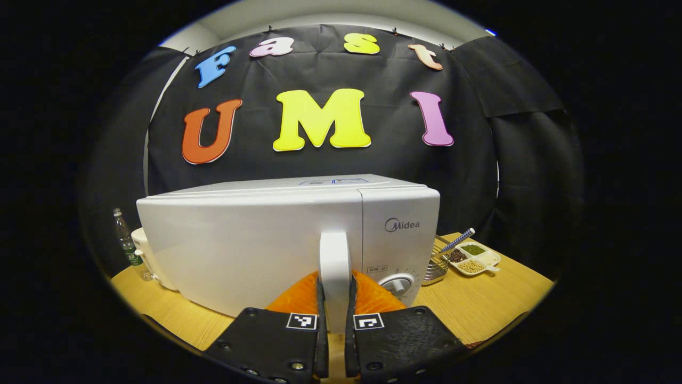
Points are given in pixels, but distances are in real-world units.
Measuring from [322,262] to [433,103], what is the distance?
0.779 metres

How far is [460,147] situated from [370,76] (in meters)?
0.509

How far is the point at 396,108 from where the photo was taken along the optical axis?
0.567m

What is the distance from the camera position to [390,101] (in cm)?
56.6

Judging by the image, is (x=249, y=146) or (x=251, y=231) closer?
(x=251, y=231)

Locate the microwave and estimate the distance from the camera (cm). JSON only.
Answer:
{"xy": [287, 239], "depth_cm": 11.9}

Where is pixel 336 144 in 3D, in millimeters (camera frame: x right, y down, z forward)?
(-8, -192, 568)

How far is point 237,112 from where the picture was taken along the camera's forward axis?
49.7 cm

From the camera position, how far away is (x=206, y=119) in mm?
470

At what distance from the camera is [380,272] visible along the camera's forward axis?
0.129 metres

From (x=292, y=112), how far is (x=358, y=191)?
55.5cm

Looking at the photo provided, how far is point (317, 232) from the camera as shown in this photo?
0.120 meters

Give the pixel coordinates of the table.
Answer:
(479, 303)

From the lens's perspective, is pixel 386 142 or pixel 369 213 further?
pixel 386 142

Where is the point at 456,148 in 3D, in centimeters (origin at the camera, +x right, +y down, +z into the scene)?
(48.6, -21.4, 55.6)

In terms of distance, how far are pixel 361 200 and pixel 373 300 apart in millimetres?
78

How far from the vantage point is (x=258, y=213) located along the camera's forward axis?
0.378ft

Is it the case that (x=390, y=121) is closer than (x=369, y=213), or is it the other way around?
(x=369, y=213)

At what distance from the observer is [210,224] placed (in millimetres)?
114
